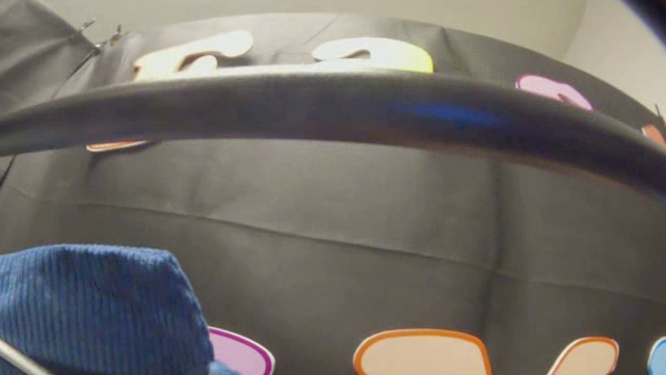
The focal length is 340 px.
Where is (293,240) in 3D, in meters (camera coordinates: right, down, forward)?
(-0.040, 0.062, 0.336)

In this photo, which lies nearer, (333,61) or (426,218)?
(426,218)

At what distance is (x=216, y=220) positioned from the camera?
0.35 meters

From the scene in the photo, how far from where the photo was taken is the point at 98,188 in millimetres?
393

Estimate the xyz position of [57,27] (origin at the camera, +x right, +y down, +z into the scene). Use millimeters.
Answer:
(-672, -576, 582)

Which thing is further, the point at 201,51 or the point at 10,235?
the point at 201,51

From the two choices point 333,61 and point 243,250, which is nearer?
point 243,250

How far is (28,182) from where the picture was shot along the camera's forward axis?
41.9 centimetres

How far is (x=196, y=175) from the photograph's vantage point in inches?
15.46

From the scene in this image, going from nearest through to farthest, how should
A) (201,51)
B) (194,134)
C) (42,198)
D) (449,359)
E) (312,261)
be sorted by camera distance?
(194,134) < (449,359) < (312,261) < (42,198) < (201,51)

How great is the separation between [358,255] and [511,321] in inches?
7.17

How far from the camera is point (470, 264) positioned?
1.040 ft

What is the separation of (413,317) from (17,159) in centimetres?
78.2

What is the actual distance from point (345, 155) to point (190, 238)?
0.21 metres

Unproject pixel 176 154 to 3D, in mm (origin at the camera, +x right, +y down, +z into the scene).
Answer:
(-209, -59, 418)

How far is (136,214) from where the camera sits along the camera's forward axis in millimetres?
362

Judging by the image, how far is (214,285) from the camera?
1.011 ft

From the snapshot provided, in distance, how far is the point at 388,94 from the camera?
5.9 centimetres

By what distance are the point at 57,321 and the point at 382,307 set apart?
0.878 feet

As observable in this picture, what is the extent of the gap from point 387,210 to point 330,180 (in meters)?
0.07

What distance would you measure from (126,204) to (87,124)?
377 millimetres

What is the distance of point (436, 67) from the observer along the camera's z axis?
53.8 centimetres

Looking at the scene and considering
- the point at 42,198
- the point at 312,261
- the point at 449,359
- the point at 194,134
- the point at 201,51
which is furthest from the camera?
the point at 201,51
